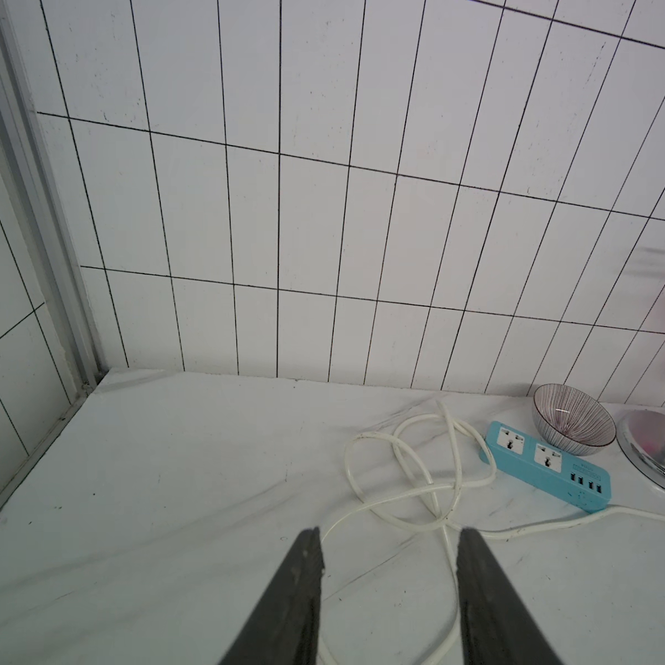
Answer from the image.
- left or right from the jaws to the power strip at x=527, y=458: right
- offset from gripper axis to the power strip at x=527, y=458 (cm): right by 18.4 / down by 25.6
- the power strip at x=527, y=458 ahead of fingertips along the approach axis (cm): 29.2
